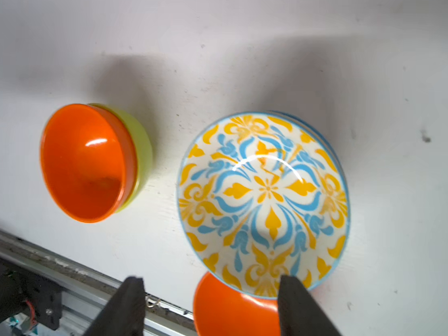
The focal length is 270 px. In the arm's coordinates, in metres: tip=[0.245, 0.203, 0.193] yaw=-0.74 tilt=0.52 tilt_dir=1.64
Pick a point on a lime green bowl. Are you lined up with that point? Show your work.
Lime green bowl: pixel (143, 148)
Spot straight below the gripper: (276, 184)
Offset right in the image ≈ -0.138 m
Offset up in the image ≈ 0.018 m
Image right, in the arm's axes = (cos(yaw), sin(yaw)) = (cos(-0.74), sin(-0.74)) = (0.738, -0.674)
Image up, in the arm's axes = (-sin(yaw), cos(yaw)) = (0.674, 0.738)
Move = offset right × image right + offset up × image up = -0.138 × (0.738, -0.674) + 0.018 × (0.674, 0.738) = (-0.090, 0.106) m
Target = tip + move = (0.245, 0.203) + (-0.090, 0.106) = (0.155, 0.309) m
Length of the move = √((-0.090)² + 0.106²) = 0.139 m
Lined up (within 0.02 m)? 0.139 ≥ 0.02, so no
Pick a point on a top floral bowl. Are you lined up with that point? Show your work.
Top floral bowl: pixel (261, 183)
Spot straight below the gripper: (276, 184)
Offset right in the image ≈ -0.011 m
Offset up in the image ≈ -0.001 m
Image right, in the arm's axes = (cos(yaw), sin(yaw)) = (cos(-0.74), sin(-0.74)) = (0.738, -0.674)
Image up, in the arm's axes = (-sin(yaw), cos(yaw)) = (0.674, 0.738)
Move = offset right × image right + offset up × image up = -0.011 × (0.738, -0.674) + (-0.001) × (0.674, 0.738) = (-0.009, 0.007) m
Target = tip + move = (0.245, 0.203) + (-0.009, 0.007) = (0.236, 0.210) m
Length of the move = √((-0.009)² + 0.007²) = 0.011 m
Lined up (within 0.02 m)? 0.011 < 0.02, so yes
